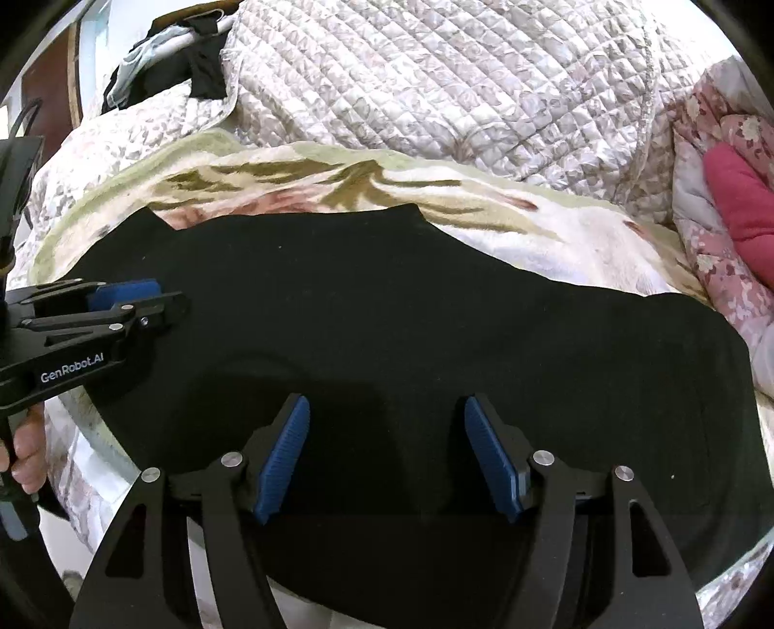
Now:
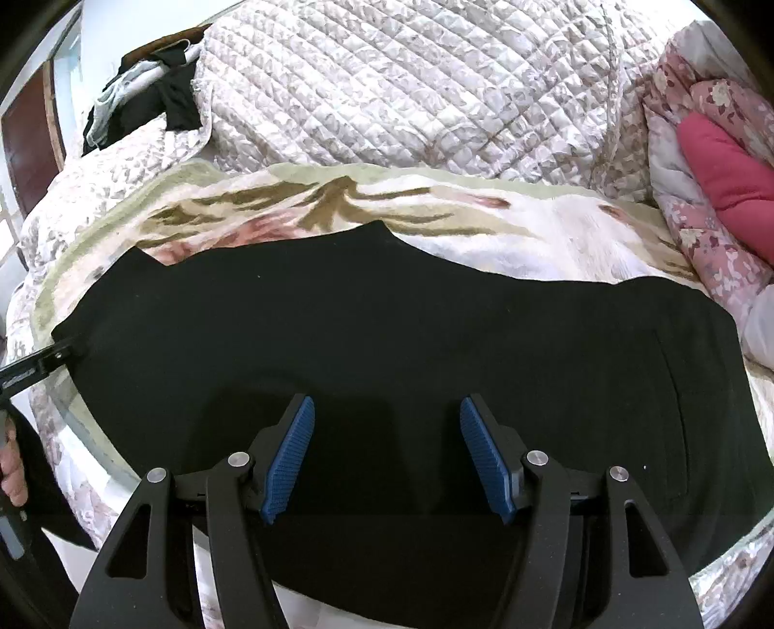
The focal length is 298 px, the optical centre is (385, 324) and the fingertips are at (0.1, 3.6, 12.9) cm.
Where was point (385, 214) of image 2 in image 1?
[413, 201]
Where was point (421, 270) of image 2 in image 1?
[454, 260]
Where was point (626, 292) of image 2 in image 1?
[655, 304]
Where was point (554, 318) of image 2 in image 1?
[589, 322]
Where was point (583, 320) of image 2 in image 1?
[617, 326]
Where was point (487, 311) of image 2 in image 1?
[524, 307]
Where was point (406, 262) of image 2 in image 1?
[438, 250]
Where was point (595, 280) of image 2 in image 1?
[624, 290]
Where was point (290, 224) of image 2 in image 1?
[313, 200]
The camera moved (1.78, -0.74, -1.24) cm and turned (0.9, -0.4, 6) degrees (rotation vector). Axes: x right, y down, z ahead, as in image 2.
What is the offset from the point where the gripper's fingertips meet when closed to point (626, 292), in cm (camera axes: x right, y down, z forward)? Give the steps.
Match in image 1: (655, 304)
Lens distortion: too large to triangulate
Depth ≈ 14.1 cm
Right of the camera ≈ 15.3 cm
Down from the camera ≈ -2.0 cm
Offset = (right, down, depth) − fingertips = (15.3, -2.0, 14.1) − (0.1, 3.6, 12.9) = (15.2, -5.6, 1.2) cm
If I closed now, would that point be between the fingertips? no
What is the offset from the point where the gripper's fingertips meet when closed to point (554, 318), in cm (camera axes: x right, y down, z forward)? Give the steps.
Match in image 1: (589, 322)
Lens distortion: too large to triangulate
Depth ≈ 14.6 cm
Right of the camera ≈ 9.4 cm
Down from the camera ≈ -0.3 cm
Offset = (right, down, depth) − fingertips = (9.4, -0.3, 14.6) − (0.1, 3.6, 12.9) = (9.3, -3.9, 1.7) cm
If I closed now, would that point be between the fingertips? no
